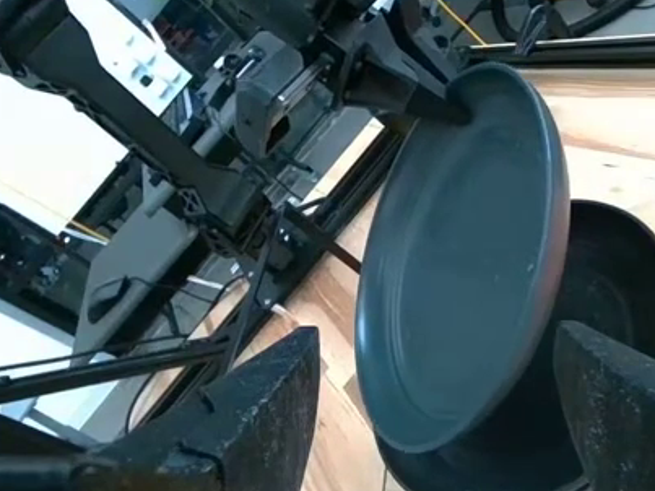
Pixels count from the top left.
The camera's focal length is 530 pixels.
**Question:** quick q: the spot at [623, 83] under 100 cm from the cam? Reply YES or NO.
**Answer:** YES

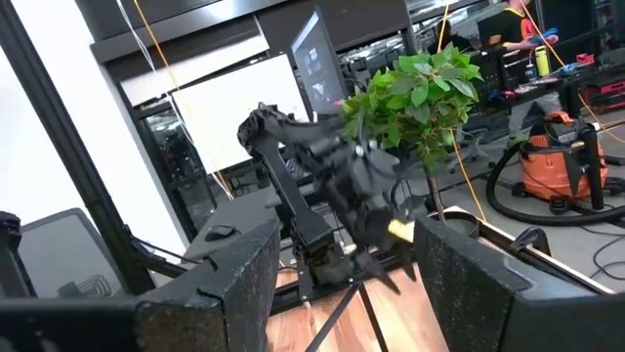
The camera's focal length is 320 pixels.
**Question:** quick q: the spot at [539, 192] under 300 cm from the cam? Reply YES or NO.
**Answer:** YES

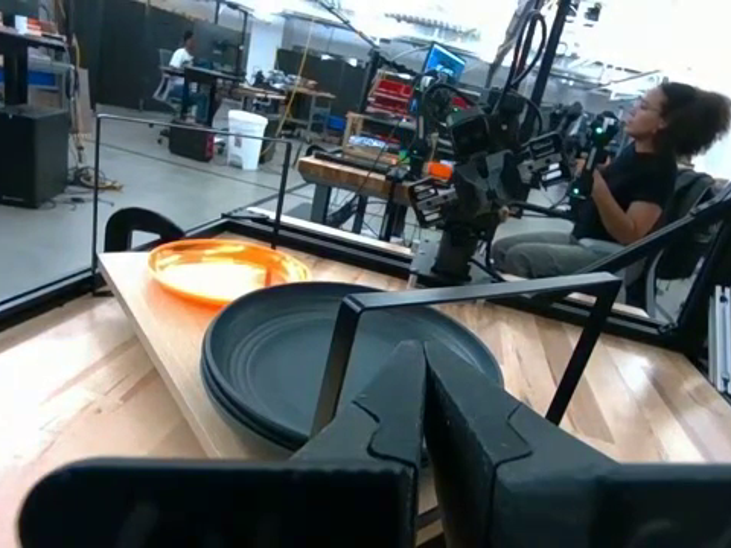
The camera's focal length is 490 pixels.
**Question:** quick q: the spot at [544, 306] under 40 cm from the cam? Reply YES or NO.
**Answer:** NO

